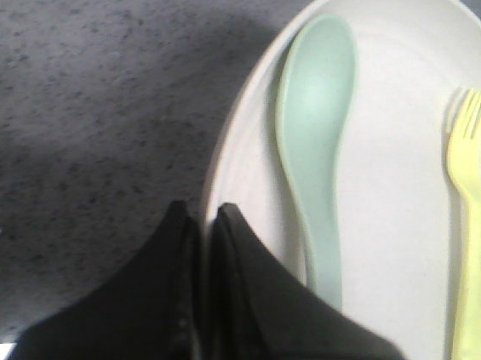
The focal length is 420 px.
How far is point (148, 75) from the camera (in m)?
0.235
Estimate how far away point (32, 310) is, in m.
0.183
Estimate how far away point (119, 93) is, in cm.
22.4
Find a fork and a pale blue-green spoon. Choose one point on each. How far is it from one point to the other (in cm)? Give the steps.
Fork: pixel (465, 140), depth ~ 22.4 cm
Pale blue-green spoon: pixel (319, 74), depth ~ 17.0 cm
Gap in the image plane ~ 9.5 cm
Depth gap = 22.4 - 17.0 = 5.4 cm
Distance = sqrt(gap in the image plane**2 + depth gap**2) = sqrt(9.5**2 + 5.4**2) = 10.9 cm
